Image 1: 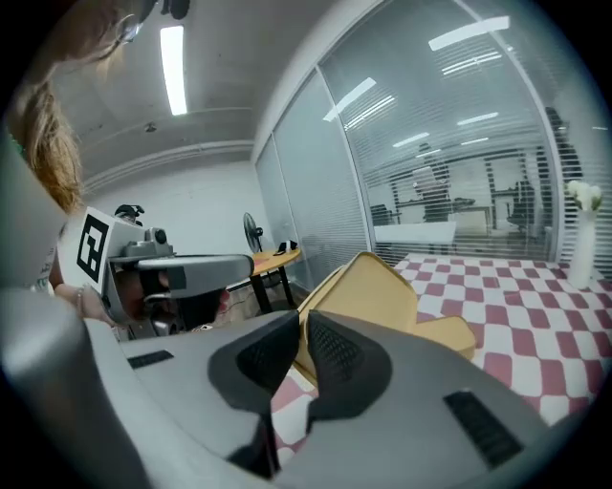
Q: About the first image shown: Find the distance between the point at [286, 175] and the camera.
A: ~6 feet
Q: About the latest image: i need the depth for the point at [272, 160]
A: ~6 feet
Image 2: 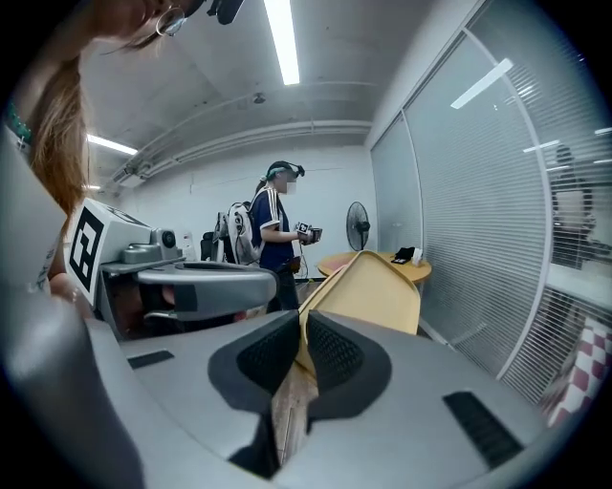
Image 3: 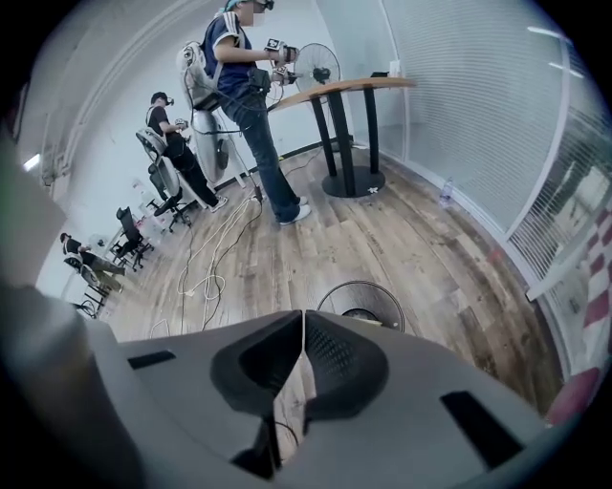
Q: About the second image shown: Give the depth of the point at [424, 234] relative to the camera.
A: ~4 feet
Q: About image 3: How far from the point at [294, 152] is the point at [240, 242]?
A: ~6 feet
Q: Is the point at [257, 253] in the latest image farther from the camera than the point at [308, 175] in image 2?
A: Nope
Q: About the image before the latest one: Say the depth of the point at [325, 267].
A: ~4 feet
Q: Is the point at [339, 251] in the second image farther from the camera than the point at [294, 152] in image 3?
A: Yep
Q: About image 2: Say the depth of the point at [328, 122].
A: ~6 feet
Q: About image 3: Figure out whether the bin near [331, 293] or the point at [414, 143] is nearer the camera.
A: The bin near [331, 293]
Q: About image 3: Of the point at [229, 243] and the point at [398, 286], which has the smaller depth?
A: The point at [398, 286]
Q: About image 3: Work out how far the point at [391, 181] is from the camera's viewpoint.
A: ~3 feet
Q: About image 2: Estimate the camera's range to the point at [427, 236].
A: ~4 feet
